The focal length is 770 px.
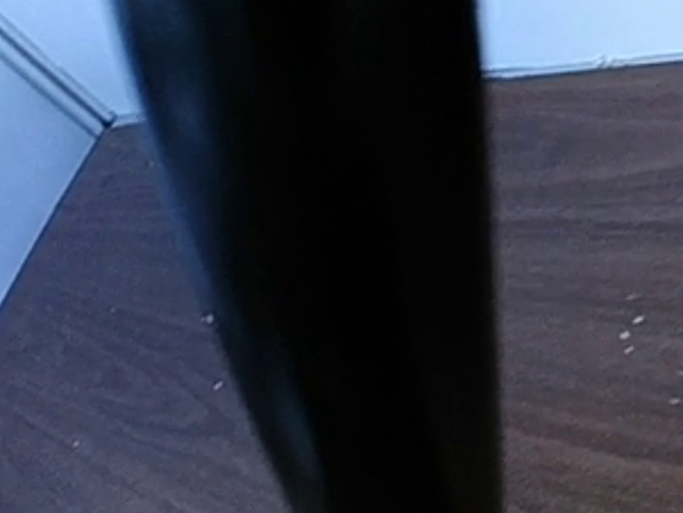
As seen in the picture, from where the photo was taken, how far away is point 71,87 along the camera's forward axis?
2.647 ft

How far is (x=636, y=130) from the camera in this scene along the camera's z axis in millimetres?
342

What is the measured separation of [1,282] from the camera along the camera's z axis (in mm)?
795

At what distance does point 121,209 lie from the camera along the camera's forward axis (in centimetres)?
66.3

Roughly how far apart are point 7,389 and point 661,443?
551 millimetres

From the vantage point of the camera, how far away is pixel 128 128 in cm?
75.6

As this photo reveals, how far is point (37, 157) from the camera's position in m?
0.813

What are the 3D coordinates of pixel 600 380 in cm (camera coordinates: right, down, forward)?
(10.1, 5.1, 29.3)

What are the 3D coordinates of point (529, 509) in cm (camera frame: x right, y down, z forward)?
(7.1, 10.0, 28.4)

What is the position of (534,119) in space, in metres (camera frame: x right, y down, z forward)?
(0.102, -0.072, 0.393)

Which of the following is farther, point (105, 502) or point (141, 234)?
point (141, 234)

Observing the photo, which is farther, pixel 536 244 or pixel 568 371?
pixel 536 244

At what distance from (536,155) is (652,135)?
63 mm

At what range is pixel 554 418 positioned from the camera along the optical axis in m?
0.298

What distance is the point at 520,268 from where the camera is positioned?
34.8 cm

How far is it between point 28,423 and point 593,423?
1.502 ft

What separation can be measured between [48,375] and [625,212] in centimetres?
46.6

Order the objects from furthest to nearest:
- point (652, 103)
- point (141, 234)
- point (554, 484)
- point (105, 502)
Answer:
1. point (141, 234)
2. point (105, 502)
3. point (652, 103)
4. point (554, 484)

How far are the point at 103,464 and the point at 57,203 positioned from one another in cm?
37.8

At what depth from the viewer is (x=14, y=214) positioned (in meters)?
0.802

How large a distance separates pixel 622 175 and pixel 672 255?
5.3 cm

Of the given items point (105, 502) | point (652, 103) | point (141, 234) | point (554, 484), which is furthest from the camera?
point (141, 234)
